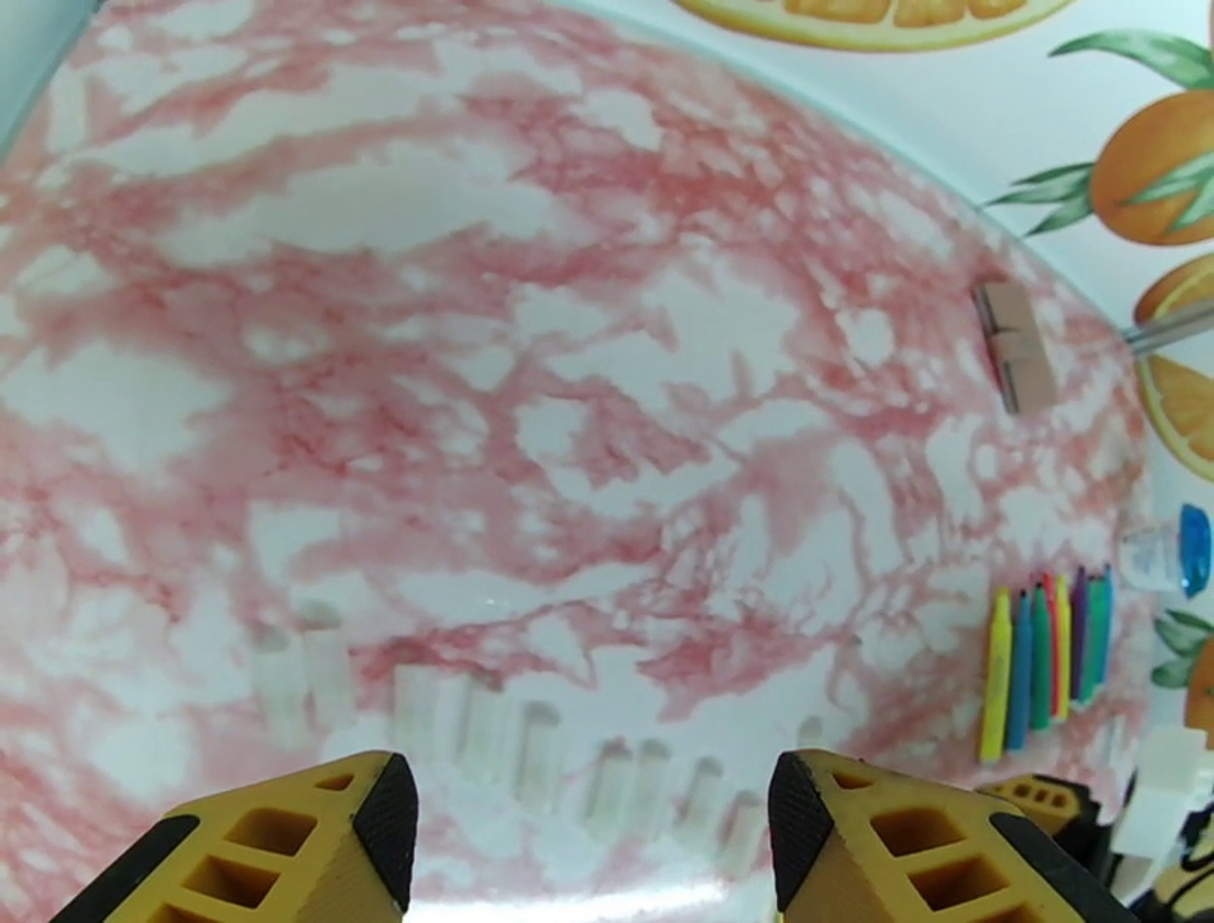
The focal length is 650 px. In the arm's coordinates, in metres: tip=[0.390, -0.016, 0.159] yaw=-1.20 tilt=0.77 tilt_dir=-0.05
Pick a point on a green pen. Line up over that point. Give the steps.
Green pen: pixel (1043, 639)
Spot straight below the gripper: (447, 680)
Error right in the image ~ 0.422 m
Error up in the image ~ -0.015 m, ignoring height (the point only appears above the landing spot because of the viewpoint)
Image right, in the arm's axes = (cos(yaw), sin(yaw)) = (cos(-1.20), sin(-1.20)) = (0.362, -0.932)
Image up, in the arm's axes = (-sin(yaw), cos(yaw)) = (0.932, 0.362)
Move = error right * image right + error up * image up = 0.422 * (0.362, -0.932) + (-0.015) * (0.932, 0.362) = (0.139, -0.399) m
Goal = tip + move = (0.390, -0.016) + (0.139, -0.399) = (0.529, -0.415) m
Distance to move = sqrt(0.139**2 + (-0.399)**2) = 0.423 m
Lined up to begin with (within 0.02 m)? 0.423 >= 0.02, so no
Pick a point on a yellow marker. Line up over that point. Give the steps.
Yellow marker: pixel (1000, 626)
Spot straight below the gripper: (447, 680)
Error right in the image ~ 0.353 m
Error up in the image ~ 0.002 m
Image right, in the arm's axes = (cos(yaw), sin(yaw)) = (cos(-1.20), sin(-1.20)) = (0.362, -0.932)
Image up, in the arm's axes = (-sin(yaw), cos(yaw)) = (0.932, 0.362)
Move = error right * image right + error up * image up = 0.353 * (0.362, -0.932) + 0.002 * (0.932, 0.362) = (0.130, -0.328) m
Goal = tip + move = (0.390, -0.016) + (0.130, -0.328) = (0.520, -0.344) m
Distance to move = sqrt(0.130**2 + (-0.328)**2) = 0.353 m
Lined up to begin with (within 0.02 m)? 0.353 >= 0.02, so no
